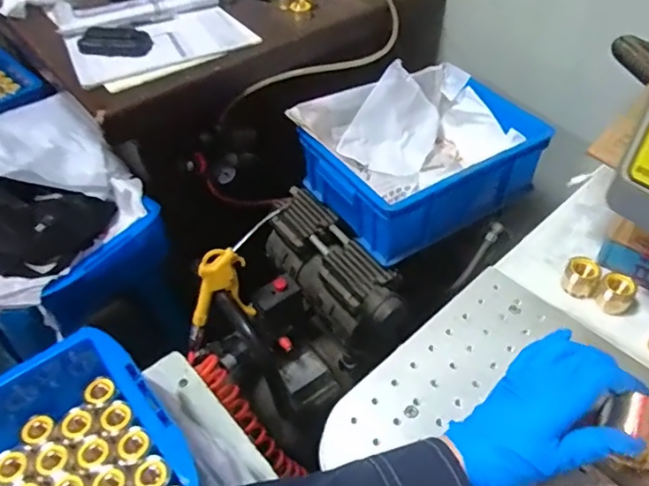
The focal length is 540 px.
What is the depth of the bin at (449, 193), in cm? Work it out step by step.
Opposite edges: (318, 199), (507, 100)
Real size ≈ 36.7 cm
Size in the image = √((507 - 318)² + (199 - 100)²) = 213 px
Depth = focal length × real size / size in the image = 540 × 36.7 / 213 = 93.0 cm
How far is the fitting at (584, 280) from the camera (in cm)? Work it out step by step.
Opposite edges: (581, 255), (581, 299)
Real size ≈ 4.2 cm
Size in the image = 299 - 255 = 44 px
Depth = focal length × real size / size in the image = 540 × 4.2 / 44 = 51.5 cm
